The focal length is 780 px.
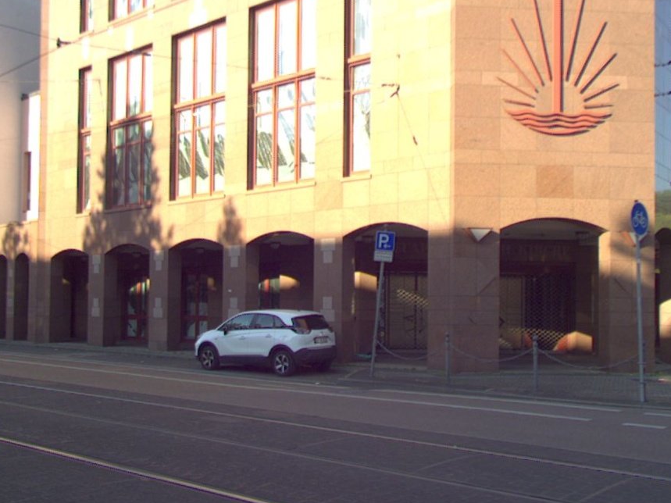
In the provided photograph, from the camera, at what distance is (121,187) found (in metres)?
27.9

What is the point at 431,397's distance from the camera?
17469 mm

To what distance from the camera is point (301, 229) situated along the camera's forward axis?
21.8 metres

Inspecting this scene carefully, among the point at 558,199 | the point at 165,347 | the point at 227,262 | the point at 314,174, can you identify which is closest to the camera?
the point at 558,199

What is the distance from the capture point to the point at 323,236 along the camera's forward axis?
2127 cm

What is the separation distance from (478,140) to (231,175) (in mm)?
8345

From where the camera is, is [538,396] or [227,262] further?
[227,262]

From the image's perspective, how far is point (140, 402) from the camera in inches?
649

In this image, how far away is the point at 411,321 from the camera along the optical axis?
26655 mm

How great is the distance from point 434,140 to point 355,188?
2752mm

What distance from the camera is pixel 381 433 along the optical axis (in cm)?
1214

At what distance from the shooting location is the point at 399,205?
64.6ft

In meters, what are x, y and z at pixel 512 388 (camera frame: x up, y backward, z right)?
(-3.25, -19.09, 4.30)

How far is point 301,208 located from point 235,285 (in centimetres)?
334

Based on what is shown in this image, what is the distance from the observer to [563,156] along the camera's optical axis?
18939 mm

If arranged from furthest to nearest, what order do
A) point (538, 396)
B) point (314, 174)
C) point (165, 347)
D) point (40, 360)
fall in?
point (40, 360)
point (165, 347)
point (314, 174)
point (538, 396)

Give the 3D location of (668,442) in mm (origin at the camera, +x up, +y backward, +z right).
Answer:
(-2799, -11905, 4999)

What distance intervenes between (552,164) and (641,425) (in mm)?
7200

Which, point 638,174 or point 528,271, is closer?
point 638,174

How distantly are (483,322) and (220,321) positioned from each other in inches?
486

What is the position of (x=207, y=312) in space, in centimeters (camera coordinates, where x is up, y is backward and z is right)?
(-219, -2856, -476)

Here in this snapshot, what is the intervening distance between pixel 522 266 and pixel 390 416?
11.4 m

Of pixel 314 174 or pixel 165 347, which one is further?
pixel 165 347
